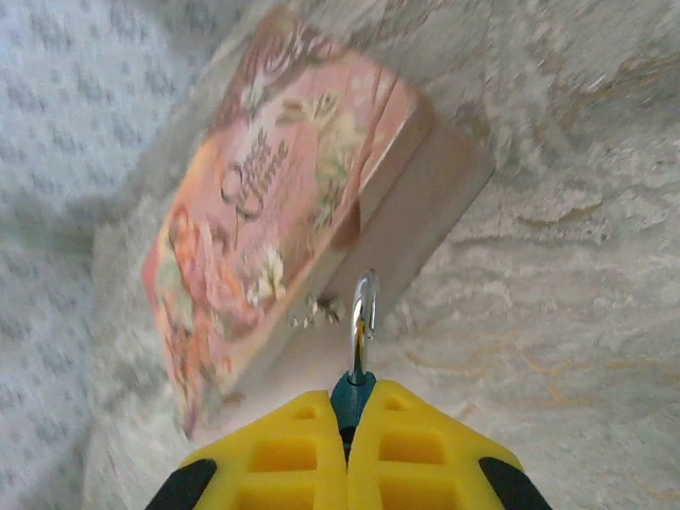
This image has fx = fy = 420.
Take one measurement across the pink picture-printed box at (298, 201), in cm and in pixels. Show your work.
Actual size ~ 24.4 cm
Endpoints: (185, 431), (369, 60)
Apparent size = sqrt((369 - 185)**2 + (431 - 60)**2) = 414 px
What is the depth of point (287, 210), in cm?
23.0
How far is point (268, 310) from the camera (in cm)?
22.6
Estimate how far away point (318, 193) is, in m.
0.214
